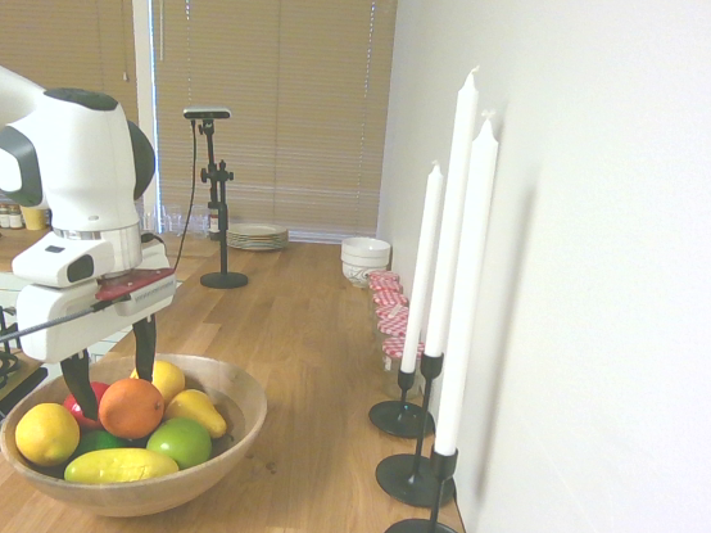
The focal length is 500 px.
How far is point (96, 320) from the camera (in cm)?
54.4
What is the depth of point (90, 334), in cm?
54.0
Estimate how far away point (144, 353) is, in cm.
63.4
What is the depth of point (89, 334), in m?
0.538
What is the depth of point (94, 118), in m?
0.476
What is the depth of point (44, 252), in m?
0.499
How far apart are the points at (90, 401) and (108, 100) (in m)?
0.321
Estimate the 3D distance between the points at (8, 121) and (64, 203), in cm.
27.0
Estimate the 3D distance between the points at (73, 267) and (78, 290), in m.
0.028
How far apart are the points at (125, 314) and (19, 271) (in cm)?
12.4
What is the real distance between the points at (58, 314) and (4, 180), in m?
0.164
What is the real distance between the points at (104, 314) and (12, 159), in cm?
18.0
